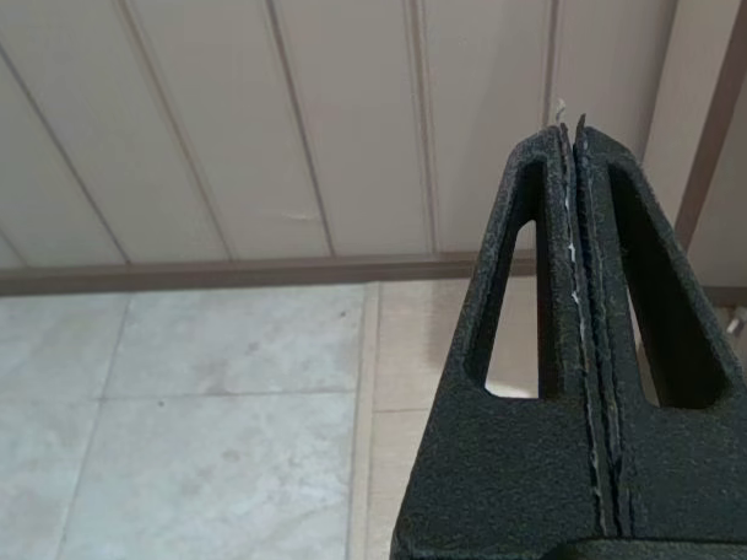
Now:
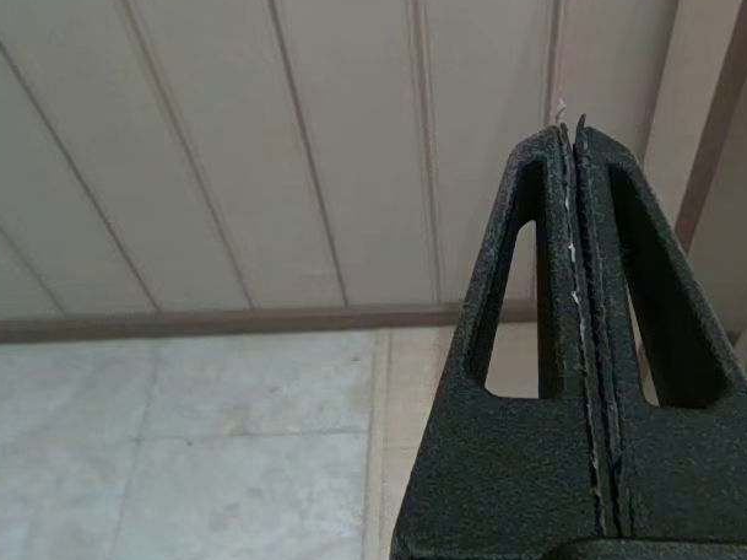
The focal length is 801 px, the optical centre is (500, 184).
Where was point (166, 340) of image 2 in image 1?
[135, 293]
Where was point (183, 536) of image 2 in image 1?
[150, 502]
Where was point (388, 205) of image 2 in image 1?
[376, 128]
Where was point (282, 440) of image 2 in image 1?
[261, 399]
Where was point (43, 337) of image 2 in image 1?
[0, 289]
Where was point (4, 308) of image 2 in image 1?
out of view
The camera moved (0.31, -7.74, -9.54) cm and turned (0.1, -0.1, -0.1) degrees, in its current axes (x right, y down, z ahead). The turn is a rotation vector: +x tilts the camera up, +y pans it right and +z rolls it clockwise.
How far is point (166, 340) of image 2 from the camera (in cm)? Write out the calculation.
Same point in image 1: (135, 293)
Lens distortion: small
Without the rotation = (135, 293) rotated by (-0.1, 0.1, 0.1) degrees = (136, 294)
Disparity in y = 294 - 340 = -46 px
Pixels from centre = 294 - 184 = 110 px
Depth = (focal length * move down - pixels from centre * move ahead) / disparity = (801 * (-7.74) - 110 * (-9.54)) / (-46) = (-6199.74 - (-1049.4)) / (-46) = -5150.34 / (-46) = 112.0 cm
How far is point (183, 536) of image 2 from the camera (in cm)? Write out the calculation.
Same point in image 1: (150, 502)
Lens distortion: small
Without the rotation = (150, 502) rotated by (-0.1, 0.1, 0.1) degrees = (151, 503)
Disparity in y = 503 - 536 = -33 px
Pixels from centre = 503 - 184 = 319 px
Depth = (focal length * move down - pixels from centre * move ahead) / disparity = (801 * (-7.74) - 319 * (-9.54)) / (-33) = (-6199.74 - (-3043.26)) / (-33) = -3156.48 / (-33) = 95.7 cm
